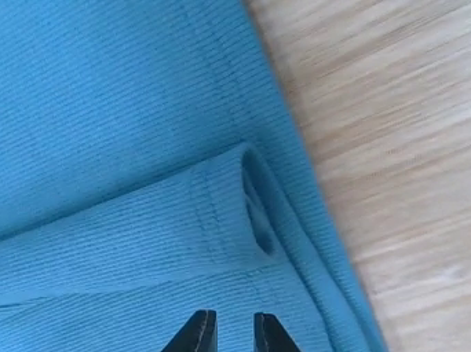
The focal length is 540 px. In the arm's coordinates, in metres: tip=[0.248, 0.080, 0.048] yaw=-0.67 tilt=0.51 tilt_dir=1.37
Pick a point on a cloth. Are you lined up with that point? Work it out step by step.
Cloth: pixel (51, 149)
Where the gripper would land: (256, 276)
Offset right in the image: about -0.070 m
Offset up in the image: about 0.038 m
Image right, in the arm's axes = (cos(yaw), sin(yaw)) = (cos(-0.67), sin(-0.67)) = (0.784, -0.621)
Image up, in the arm's axes = (-sin(yaw), cos(yaw)) = (0.621, 0.784)
Move = offset right * image right + offset up * image up = -0.070 * (0.784, -0.621) + 0.038 * (0.621, 0.784) = (-0.031, 0.073) m
Target = tip + move = (0.248, 0.080) + (-0.031, 0.073) = (0.217, 0.153) m
Distance to move = sqrt((-0.031)^2 + 0.073^2) = 0.079 m
Lined up (within 0.02 m)? 0.079 >= 0.02, so no
